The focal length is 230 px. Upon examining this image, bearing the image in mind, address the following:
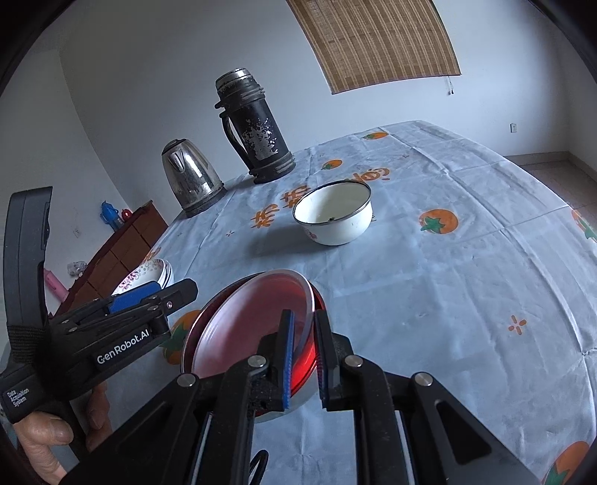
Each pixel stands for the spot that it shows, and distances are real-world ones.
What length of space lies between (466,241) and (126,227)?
2.559 meters

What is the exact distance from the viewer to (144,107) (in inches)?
57.11

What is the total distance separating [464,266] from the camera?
19.0 cm

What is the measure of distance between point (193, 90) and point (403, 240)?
2.072m

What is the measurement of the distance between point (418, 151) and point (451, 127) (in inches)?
66.30

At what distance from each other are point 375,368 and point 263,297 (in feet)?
0.404

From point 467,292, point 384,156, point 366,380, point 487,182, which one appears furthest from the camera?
point 384,156

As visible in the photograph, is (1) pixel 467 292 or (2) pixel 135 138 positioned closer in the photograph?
(1) pixel 467 292

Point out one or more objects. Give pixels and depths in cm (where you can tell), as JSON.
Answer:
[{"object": "translucent red bowl", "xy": [254, 328], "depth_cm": 17.6}, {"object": "dark metal-rimmed bowl", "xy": [190, 335]}]

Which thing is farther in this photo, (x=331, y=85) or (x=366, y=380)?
(x=331, y=85)

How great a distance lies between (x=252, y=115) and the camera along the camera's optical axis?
1.614 feet

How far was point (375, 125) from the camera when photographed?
5.109ft

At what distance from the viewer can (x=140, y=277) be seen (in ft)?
1.316

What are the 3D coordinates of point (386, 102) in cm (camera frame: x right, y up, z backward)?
(67.8, 121.7, -141.8)

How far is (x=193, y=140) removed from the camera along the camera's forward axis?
1.713 m

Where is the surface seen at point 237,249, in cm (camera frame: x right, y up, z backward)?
(-10.9, 1.2, -38.5)

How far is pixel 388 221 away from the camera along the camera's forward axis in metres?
0.291

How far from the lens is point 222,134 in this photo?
5.535 feet
